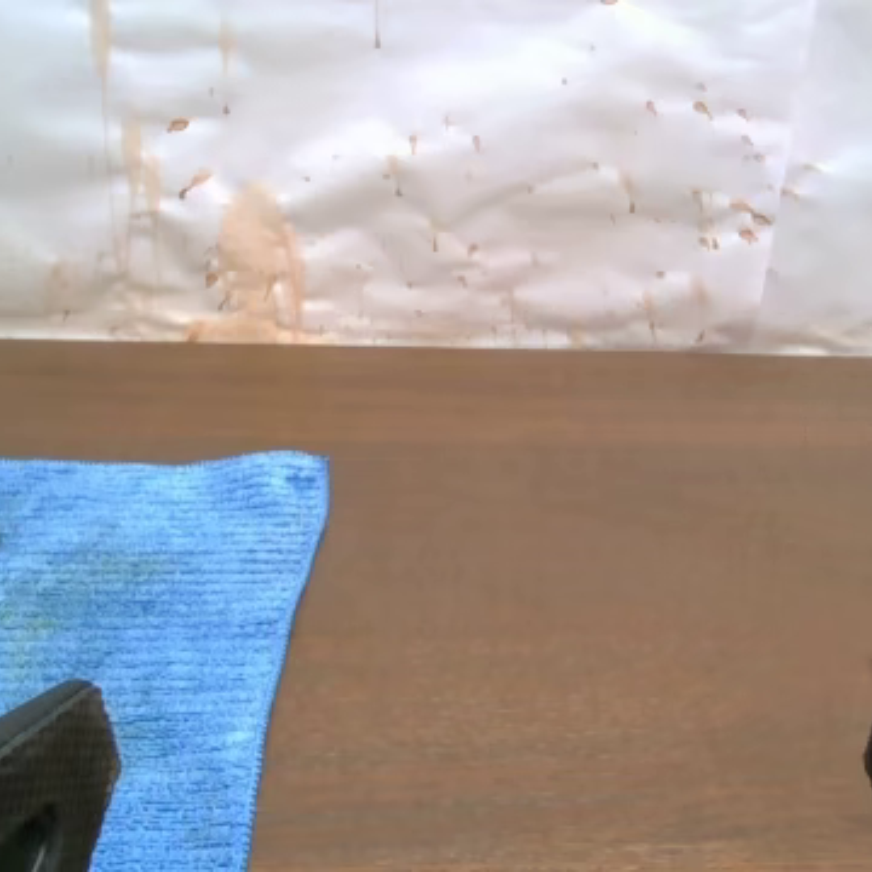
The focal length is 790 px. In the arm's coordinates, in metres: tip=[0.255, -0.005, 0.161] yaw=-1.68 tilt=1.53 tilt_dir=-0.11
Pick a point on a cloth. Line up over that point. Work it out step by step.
Cloth: pixel (132, 594)
Where the gripper would land: below the image
Gap right in the image ~ -0.158 m
Gap up in the image ~ 0.200 m
Image right, in the arm's axes = (cos(yaw), sin(yaw)) = (cos(-1.68), sin(-1.68)) = (-0.109, -0.994)
Image up, in the arm's axes = (-sin(yaw), cos(yaw)) = (0.994, -0.109)
Move = gap right * image right + gap up * image up = -0.158 * (-0.109, -0.994) + 0.200 * (0.994, -0.109) = (0.216, 0.135) m
New position = tip + move = (0.255, -0.005) + (0.216, 0.135) = (0.471, 0.130) m
Length of the move = sqrt(0.216**2 + 0.135**2) = 0.255 m
Already lined up (within 0.02 m)? 0.255 >= 0.02, so no
